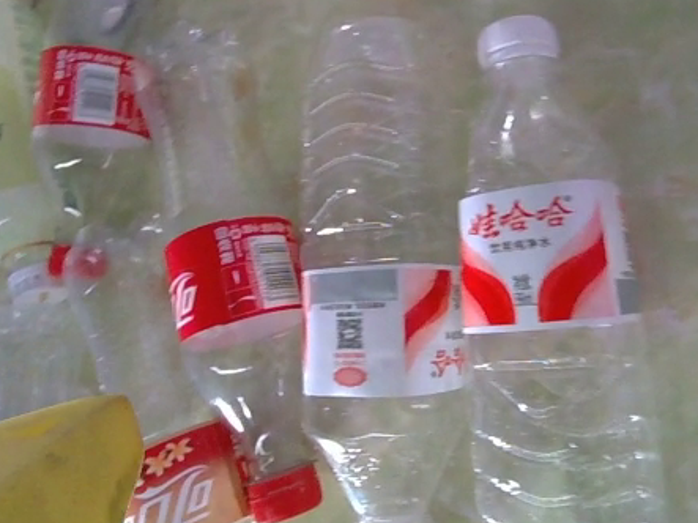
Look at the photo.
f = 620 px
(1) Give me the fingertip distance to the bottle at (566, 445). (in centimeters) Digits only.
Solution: 13.0
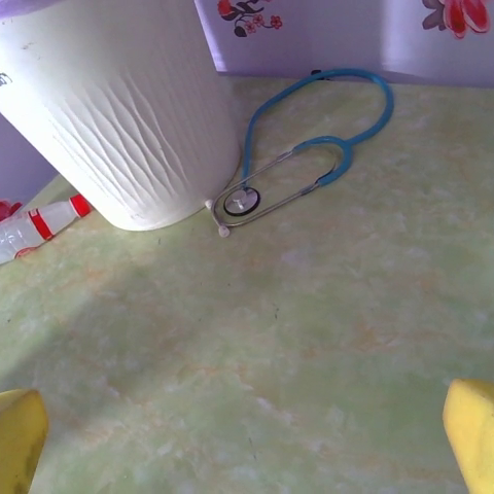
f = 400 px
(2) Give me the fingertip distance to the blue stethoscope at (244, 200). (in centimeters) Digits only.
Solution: 40.2
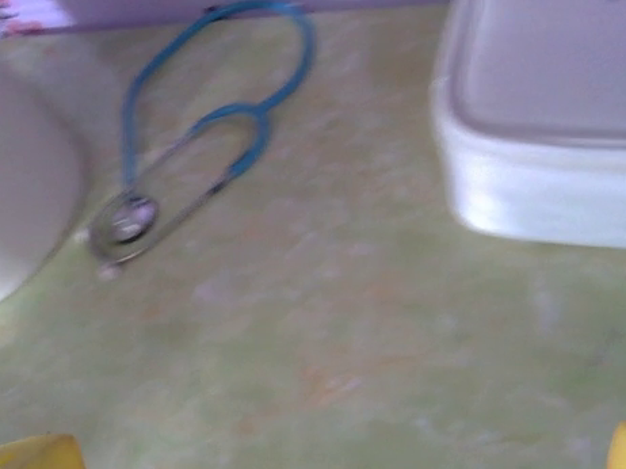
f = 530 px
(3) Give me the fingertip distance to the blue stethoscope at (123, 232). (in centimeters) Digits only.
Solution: 38.8
